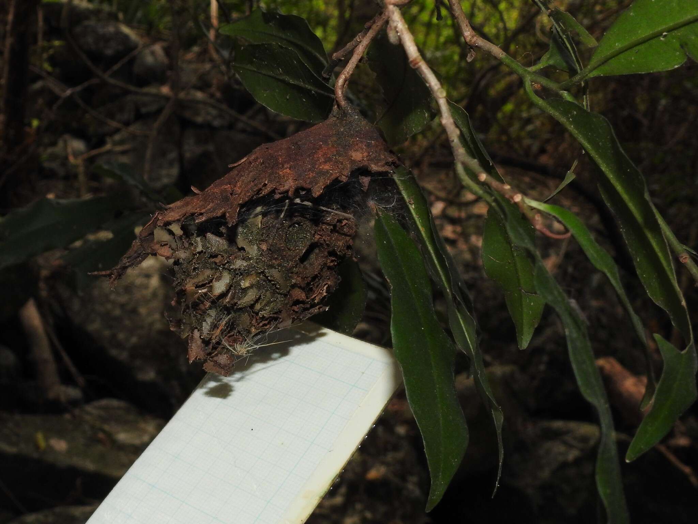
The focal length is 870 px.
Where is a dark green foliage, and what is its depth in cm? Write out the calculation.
Position in the image: (422, 355)
Edge pixels: (388, 215), (440, 498)
Size in pixels = sqrt((440 - 388)**2 + (498 - 215)**2) = 288 px
Physical size ~ 14.5 cm
Depth = focal length * physical size / size in pixels = 870 * 14.5 / 288 = 43.8 cm
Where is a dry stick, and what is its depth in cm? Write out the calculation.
Position in the image: (40, 351)
Edge pixels: (26, 301), (55, 399)
Size in pixels = sqrt((55 - 26)**2 + (399 - 301)**2) = 102 px
Physical size ~ 11.7 cm
Depth = focal length * physical size / size in pixels = 870 * 11.7 / 102 = 99.8 cm
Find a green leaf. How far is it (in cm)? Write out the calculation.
Position in the image: (452, 293)
Edge pixels: (401, 167), (496, 485)
Size in pixels = sqrt((496 - 401)**2 + (485 - 167)**2) = 332 px
Physical size ~ 16.4 cm
Depth = focal length * physical size / size in pixels = 870 * 16.4 / 332 = 43.0 cm
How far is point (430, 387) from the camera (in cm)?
43.5
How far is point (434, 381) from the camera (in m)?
0.437
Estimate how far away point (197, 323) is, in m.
0.454
